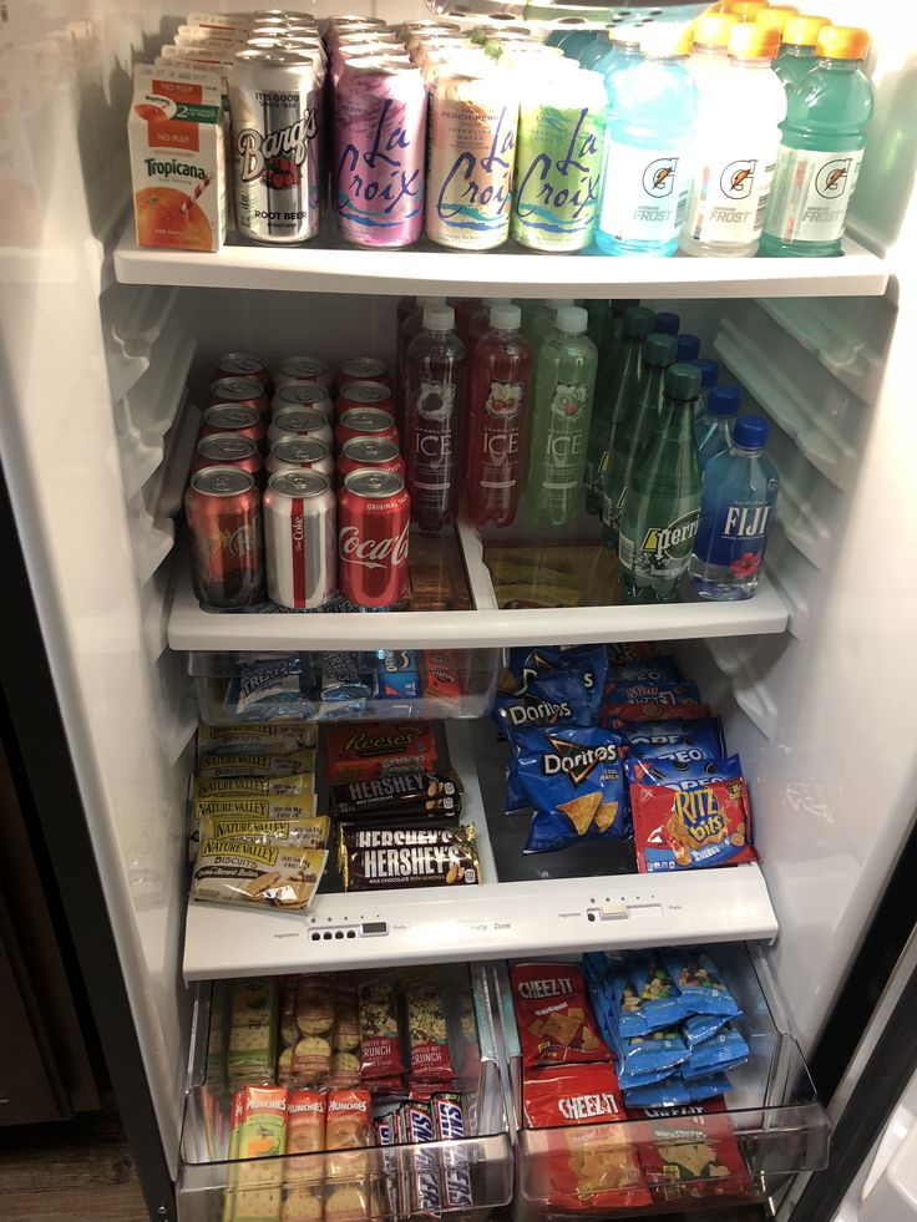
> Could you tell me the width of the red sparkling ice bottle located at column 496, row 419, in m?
0.05 m
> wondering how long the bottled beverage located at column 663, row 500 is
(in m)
0.21 m
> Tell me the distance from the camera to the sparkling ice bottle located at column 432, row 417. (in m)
1.46 m
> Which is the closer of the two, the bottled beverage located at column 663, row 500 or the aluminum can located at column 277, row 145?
the aluminum can
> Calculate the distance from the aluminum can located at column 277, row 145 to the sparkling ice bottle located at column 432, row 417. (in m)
0.31 m
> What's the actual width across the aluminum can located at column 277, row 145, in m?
0.06 m
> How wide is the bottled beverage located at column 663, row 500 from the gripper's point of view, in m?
0.06 m
